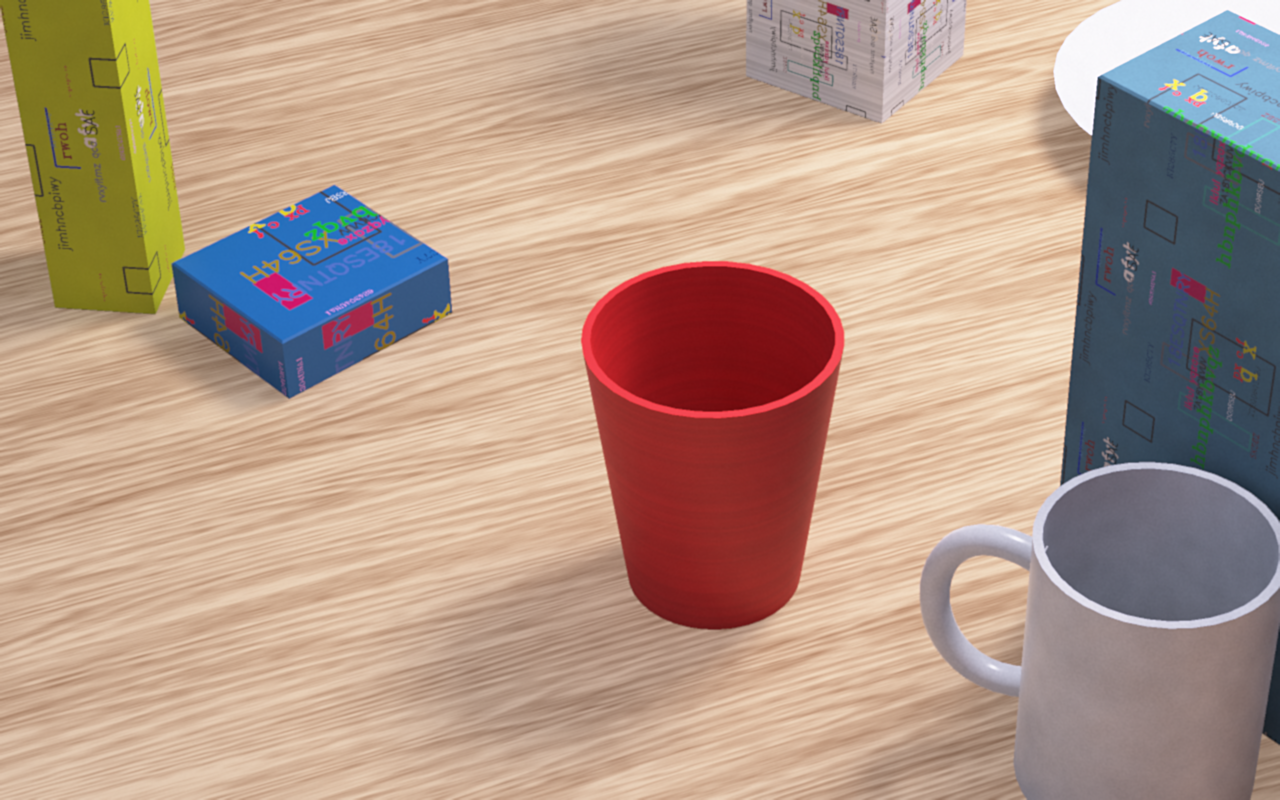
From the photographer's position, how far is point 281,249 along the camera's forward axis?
1109 mm

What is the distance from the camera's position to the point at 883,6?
1188 mm

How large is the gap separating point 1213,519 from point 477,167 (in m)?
0.426

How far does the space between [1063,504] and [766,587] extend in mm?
126

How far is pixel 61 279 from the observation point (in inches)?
44.01

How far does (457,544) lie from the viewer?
1.009 meters

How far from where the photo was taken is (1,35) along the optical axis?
1299 millimetres

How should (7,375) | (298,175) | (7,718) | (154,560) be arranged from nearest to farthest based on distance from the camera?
(7,718) < (154,560) < (7,375) < (298,175)

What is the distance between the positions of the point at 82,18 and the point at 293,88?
0.728ft

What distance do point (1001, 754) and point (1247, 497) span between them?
12.1 cm

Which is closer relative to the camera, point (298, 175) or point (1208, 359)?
point (1208, 359)

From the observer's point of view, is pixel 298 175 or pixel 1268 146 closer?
pixel 1268 146

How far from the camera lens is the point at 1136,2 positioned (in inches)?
49.47

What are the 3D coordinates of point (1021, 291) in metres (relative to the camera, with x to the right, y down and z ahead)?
(0.152, -0.043, 1.124)

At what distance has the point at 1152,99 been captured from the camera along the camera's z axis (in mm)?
842

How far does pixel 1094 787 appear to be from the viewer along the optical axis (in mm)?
873

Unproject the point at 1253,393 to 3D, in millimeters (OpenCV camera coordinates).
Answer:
(187, -2, 859)
